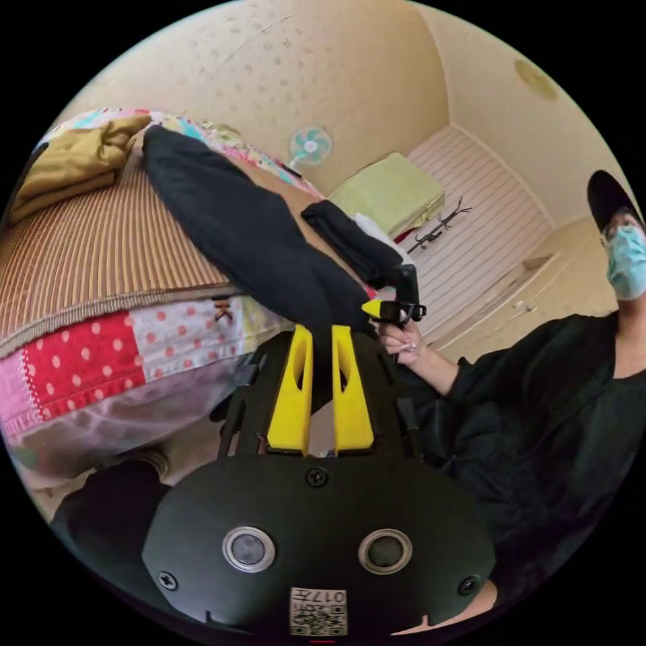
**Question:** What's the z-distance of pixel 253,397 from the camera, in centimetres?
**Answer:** roughly 7.4 cm

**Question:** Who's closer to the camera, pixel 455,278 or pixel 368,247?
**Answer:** pixel 368,247

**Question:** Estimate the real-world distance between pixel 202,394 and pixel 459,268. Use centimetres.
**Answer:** roughly 253.2 cm

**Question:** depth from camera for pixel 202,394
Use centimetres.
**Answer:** roughly 21.1 cm

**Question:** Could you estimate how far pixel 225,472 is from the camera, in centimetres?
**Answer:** roughly 4.4 cm

